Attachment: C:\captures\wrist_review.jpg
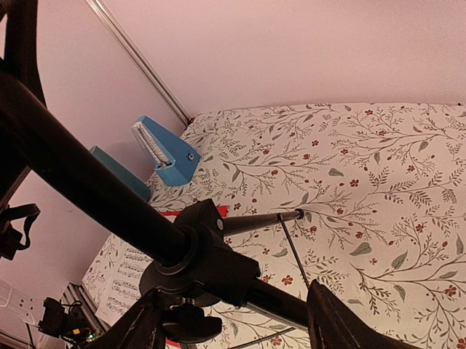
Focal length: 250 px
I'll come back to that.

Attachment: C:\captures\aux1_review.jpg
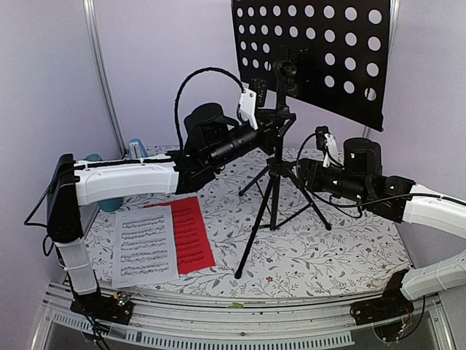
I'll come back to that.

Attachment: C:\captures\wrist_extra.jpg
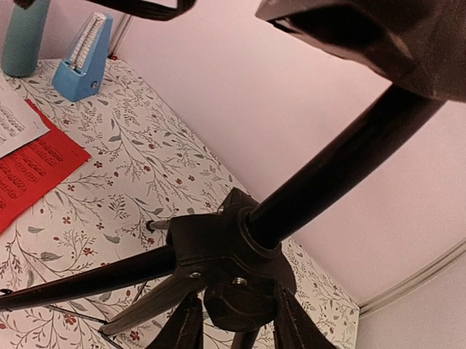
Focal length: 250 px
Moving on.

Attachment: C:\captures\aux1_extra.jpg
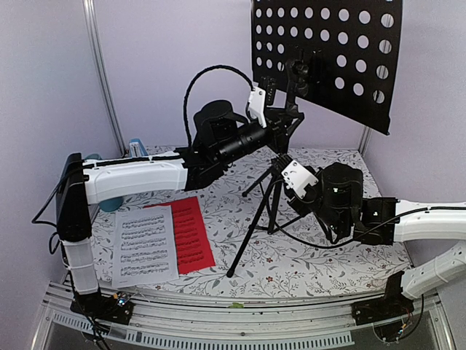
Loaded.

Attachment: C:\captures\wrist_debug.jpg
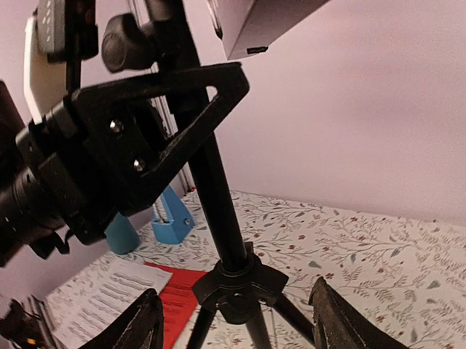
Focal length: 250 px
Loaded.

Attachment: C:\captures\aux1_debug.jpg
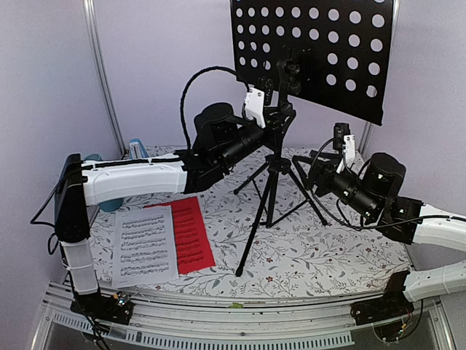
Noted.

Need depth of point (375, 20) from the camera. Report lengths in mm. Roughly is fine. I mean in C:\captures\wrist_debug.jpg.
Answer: 386 mm
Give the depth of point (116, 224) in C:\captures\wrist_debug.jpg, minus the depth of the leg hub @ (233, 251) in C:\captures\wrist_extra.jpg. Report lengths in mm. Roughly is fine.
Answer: 551 mm
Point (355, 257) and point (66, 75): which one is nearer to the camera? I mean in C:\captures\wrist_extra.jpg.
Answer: point (66, 75)
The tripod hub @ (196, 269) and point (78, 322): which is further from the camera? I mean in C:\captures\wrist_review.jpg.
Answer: point (78, 322)
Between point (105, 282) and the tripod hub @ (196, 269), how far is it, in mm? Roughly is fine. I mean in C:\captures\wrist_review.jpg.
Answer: 598 mm
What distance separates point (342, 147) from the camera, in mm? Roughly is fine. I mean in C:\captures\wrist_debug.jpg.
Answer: 569 mm
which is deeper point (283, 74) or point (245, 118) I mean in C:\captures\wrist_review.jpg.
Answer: point (245, 118)
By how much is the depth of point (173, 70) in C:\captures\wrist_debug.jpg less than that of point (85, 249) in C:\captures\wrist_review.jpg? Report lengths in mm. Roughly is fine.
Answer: 575 mm
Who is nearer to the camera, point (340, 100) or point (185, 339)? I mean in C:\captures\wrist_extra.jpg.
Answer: point (185, 339)
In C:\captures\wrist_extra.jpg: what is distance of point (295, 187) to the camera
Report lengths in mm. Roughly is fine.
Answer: 88 mm
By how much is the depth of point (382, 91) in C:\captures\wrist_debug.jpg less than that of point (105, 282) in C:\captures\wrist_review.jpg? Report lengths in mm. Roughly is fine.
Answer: 101 mm
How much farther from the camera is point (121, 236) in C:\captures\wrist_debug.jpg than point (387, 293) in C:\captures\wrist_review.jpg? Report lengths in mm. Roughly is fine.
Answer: 392 mm
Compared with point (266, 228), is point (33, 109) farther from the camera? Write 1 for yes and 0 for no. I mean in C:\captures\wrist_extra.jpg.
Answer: 1
